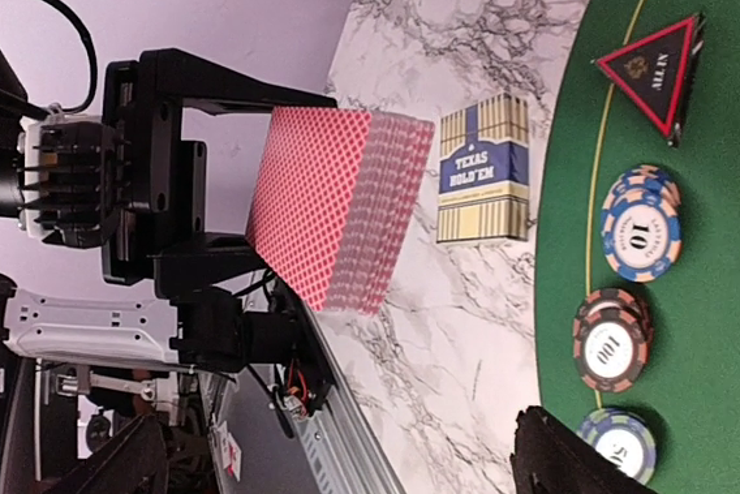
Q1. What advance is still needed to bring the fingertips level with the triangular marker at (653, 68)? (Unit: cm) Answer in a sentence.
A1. In the pointing direction, the distance still to close between the jaws and the triangular marker at (653, 68) is 12.2 centimetres.

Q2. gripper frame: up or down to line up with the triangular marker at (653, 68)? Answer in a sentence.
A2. In the gripper's own frame, pointing straight at the triangular marker at (653, 68) requires the gripper to move up.

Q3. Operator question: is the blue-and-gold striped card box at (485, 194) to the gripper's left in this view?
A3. No

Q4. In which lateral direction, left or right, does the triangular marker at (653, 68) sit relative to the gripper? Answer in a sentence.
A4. The side of the gripper that the triangular marker at (653, 68) is on is the right.

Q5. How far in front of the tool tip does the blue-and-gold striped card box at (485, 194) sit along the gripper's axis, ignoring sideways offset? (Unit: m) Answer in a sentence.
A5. Only counting the approach direction, the blue-and-gold striped card box at (485, 194) is forward of the fingertip plane by 0.178 metres.

